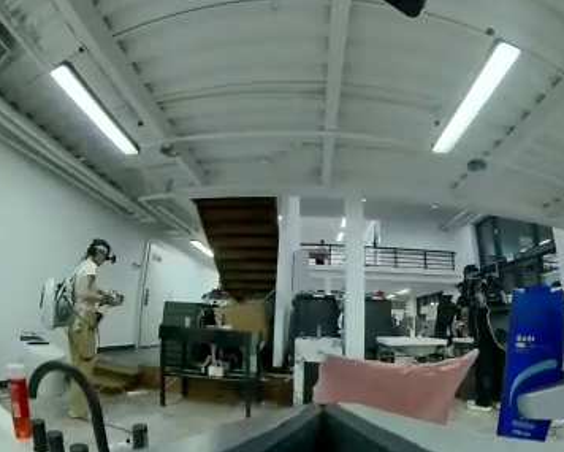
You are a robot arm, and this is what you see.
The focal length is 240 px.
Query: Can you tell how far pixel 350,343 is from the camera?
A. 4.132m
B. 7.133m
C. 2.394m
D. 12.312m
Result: C. 2.394m
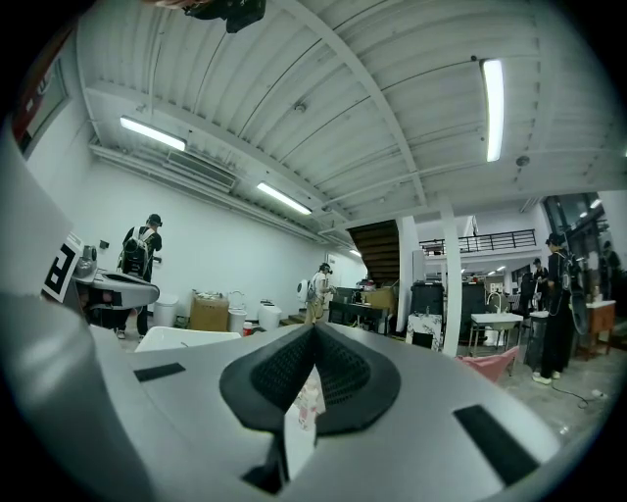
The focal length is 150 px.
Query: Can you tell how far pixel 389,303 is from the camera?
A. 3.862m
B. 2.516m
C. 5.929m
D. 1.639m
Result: B. 2.516m
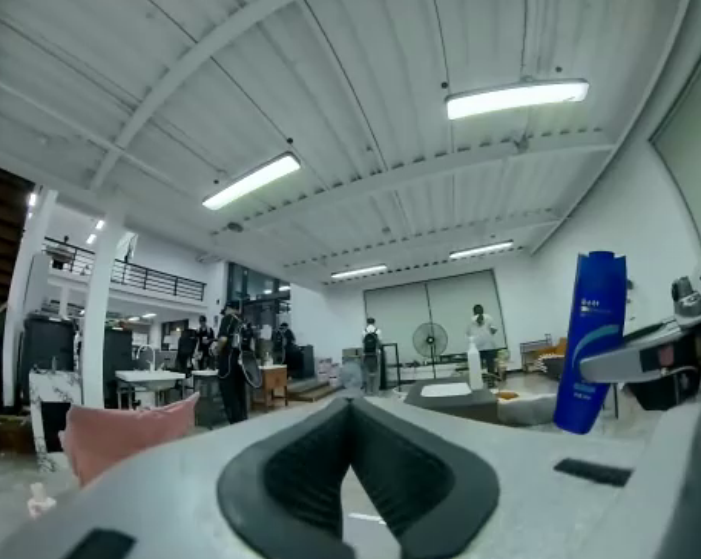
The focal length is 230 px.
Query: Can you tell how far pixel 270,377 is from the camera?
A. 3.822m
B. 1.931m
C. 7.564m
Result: A. 3.822m
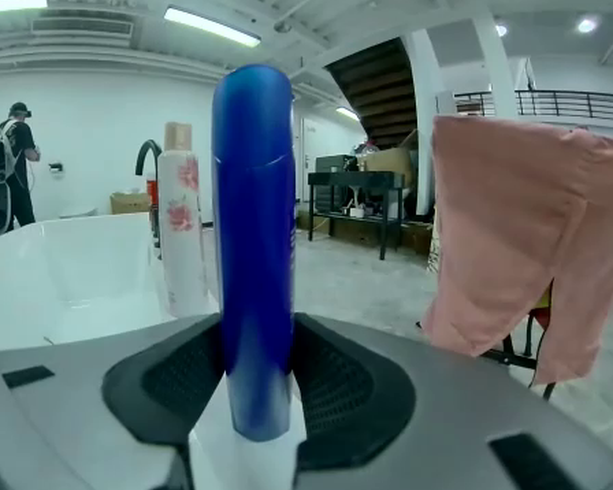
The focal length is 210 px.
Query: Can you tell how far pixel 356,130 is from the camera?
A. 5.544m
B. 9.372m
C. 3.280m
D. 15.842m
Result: A. 5.544m
